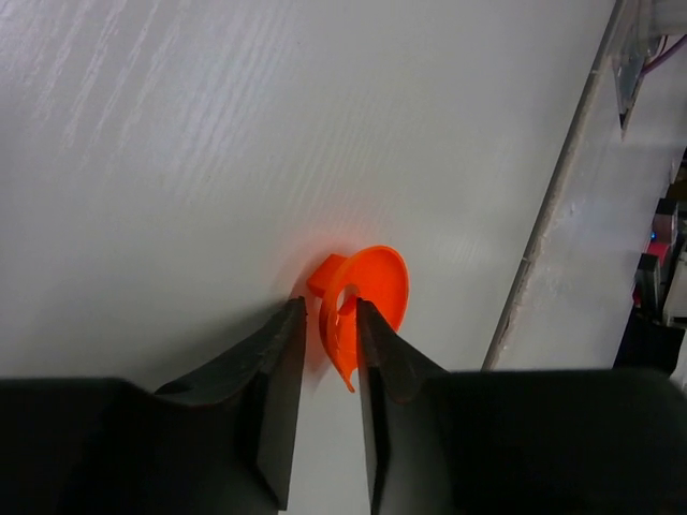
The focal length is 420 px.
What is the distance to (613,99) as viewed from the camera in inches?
14.82

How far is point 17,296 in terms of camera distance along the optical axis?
0.297 ft

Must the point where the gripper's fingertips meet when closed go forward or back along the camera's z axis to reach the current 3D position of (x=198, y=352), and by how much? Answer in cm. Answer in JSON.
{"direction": "back", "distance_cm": 2.2}

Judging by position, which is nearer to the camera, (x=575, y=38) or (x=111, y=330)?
(x=111, y=330)

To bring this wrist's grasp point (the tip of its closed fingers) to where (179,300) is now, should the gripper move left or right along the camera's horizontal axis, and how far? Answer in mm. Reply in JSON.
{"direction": "left", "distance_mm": 41}

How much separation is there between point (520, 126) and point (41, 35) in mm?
246

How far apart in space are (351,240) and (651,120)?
54.3 centimetres

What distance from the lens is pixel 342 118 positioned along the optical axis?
0.487ft

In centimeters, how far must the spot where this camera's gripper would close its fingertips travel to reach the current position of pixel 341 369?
2.3

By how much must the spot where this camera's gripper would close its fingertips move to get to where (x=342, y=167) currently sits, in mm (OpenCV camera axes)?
(5, -52, 5)

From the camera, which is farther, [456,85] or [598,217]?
[598,217]

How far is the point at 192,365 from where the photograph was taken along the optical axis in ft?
0.415

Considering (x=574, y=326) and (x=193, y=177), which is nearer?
(x=193, y=177)

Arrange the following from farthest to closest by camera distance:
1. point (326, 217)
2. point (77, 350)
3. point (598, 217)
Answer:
point (598, 217)
point (326, 217)
point (77, 350)

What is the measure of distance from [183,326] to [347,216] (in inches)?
2.83

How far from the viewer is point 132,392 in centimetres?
4.0

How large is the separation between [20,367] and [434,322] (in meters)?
0.186

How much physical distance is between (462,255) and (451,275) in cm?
1.4

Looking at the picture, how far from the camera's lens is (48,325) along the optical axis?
96 millimetres

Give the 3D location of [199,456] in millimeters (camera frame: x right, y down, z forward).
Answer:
(-19, 26, 55)

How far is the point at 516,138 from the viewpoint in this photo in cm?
25.9

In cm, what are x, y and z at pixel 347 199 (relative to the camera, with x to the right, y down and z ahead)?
(0.0, -2.2, 15.9)

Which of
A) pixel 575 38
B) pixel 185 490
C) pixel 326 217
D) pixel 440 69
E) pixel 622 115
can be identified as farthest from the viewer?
pixel 622 115

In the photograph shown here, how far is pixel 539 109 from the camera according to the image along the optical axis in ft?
0.906

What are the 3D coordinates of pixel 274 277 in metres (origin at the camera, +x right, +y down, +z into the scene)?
(-0.025, 0.006, 0.142)

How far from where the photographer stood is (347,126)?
151 millimetres

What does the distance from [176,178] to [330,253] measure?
6.6 cm
